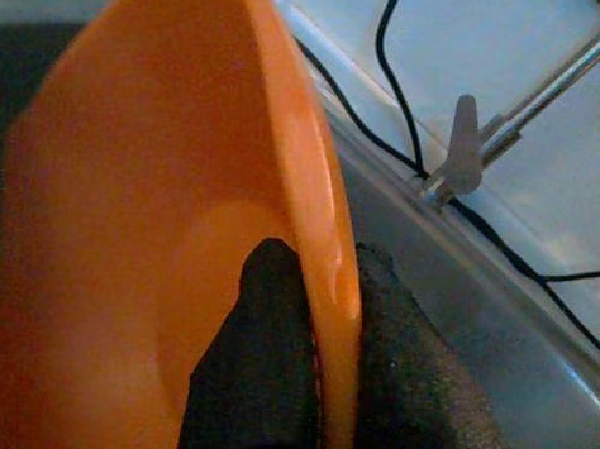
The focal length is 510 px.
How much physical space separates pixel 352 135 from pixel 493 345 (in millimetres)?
206

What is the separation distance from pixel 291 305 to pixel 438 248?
353 millimetres

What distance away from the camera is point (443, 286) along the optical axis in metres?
0.412

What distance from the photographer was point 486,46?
1.395 ft

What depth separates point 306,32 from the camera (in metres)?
0.443

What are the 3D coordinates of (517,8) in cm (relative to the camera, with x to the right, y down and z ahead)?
(17.4, -17.4, 41.1)

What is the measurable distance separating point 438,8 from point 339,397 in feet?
1.381

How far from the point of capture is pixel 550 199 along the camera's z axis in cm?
47.8

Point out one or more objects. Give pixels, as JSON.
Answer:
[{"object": "orange bowl", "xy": [129, 243]}]

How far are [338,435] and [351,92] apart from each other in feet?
1.338

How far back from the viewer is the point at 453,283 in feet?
1.346

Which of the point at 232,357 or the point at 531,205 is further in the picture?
the point at 531,205

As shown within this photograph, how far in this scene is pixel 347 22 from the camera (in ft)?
1.434

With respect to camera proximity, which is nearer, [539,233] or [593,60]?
[593,60]

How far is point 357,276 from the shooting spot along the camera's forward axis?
70mm

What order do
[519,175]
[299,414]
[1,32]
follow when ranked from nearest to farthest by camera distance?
1. [299,414]
2. [1,32]
3. [519,175]

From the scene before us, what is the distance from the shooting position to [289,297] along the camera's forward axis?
69 millimetres

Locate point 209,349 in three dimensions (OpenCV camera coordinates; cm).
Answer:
(-1.2, 1.6, 6.6)
